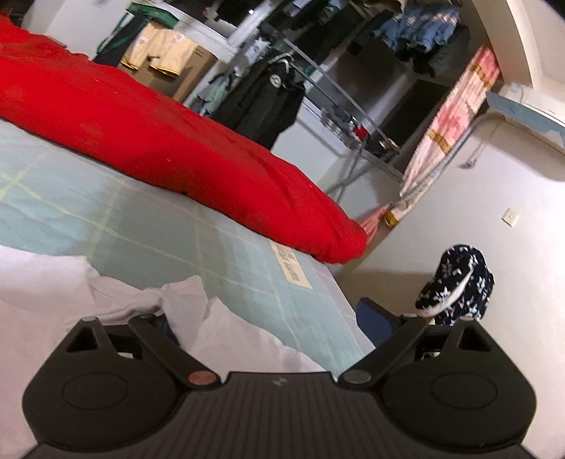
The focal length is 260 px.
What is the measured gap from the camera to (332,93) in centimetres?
213.5

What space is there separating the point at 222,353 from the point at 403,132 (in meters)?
2.616

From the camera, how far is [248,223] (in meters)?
0.604

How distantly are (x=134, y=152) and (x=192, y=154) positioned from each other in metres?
0.116

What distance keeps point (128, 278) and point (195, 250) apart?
0.146 metres

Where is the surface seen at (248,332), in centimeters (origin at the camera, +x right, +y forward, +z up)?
(-4.0, 32.7, -12.1)

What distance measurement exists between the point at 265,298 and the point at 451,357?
0.389 meters

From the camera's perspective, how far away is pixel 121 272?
0.268 meters

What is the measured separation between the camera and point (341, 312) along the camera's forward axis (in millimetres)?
599

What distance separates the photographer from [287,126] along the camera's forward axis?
183.7 centimetres

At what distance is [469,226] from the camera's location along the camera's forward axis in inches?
51.26

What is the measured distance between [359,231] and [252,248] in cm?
41.8

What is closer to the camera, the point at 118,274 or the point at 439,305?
the point at 118,274

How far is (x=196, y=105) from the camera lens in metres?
1.536

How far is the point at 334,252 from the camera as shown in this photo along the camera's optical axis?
0.774 meters

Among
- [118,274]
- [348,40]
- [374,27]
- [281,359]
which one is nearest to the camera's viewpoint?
[118,274]

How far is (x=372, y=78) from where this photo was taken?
7.431ft

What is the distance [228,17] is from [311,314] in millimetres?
2381

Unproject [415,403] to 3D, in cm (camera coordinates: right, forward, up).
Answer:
(3.2, 4.8, -3.9)

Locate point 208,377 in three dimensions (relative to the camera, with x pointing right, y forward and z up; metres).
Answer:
(-0.019, 0.062, -0.037)

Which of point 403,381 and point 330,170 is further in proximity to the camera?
point 330,170

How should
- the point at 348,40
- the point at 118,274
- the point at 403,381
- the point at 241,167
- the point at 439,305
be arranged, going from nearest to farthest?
1. the point at 403,381
2. the point at 118,274
3. the point at 241,167
4. the point at 439,305
5. the point at 348,40

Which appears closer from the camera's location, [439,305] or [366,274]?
[439,305]
